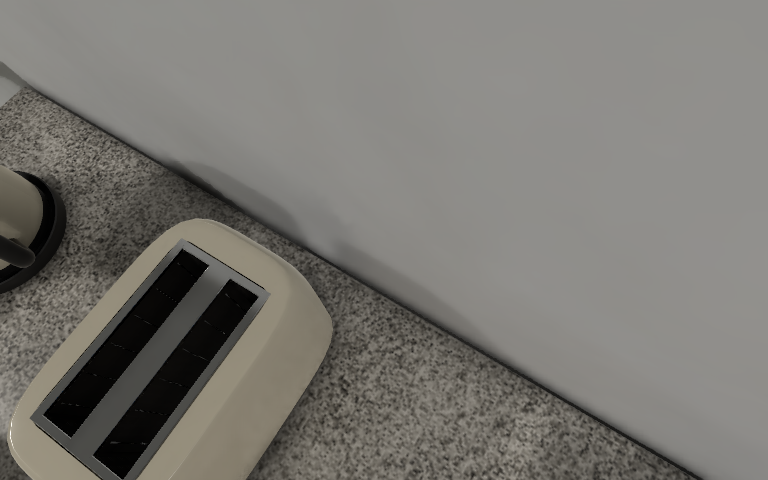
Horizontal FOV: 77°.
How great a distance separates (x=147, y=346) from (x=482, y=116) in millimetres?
333

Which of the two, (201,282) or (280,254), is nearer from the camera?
(201,282)

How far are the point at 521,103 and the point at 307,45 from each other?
0.126 m

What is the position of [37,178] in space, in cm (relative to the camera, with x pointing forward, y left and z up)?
(67.5, 48.4, 8.6)

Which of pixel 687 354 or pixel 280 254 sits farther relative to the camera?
pixel 280 254

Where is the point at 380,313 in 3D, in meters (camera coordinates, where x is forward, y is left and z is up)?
(0.605, 0.004, -0.092)

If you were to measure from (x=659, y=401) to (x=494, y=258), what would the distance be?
0.204 m

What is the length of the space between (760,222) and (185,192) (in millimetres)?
657

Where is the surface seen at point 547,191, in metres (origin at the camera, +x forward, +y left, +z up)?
(0.257, -0.087, 0.026)

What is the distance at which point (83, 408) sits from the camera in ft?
1.400

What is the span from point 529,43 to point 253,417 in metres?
0.390

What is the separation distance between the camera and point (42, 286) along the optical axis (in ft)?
2.082

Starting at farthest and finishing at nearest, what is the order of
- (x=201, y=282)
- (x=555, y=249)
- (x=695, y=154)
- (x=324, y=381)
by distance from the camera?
1. (x=324, y=381)
2. (x=201, y=282)
3. (x=555, y=249)
4. (x=695, y=154)

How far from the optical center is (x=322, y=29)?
0.250 m

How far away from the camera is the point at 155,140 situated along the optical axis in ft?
2.056

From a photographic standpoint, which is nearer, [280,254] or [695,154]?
[695,154]

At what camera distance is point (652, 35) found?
158 mm

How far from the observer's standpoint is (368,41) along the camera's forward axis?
9.35 inches

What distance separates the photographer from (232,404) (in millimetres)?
392

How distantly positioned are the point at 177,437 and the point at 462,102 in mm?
328

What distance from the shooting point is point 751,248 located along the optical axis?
0.211 m

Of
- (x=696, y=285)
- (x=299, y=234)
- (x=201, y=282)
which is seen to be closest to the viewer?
(x=696, y=285)

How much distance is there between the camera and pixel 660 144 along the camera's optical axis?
192 mm
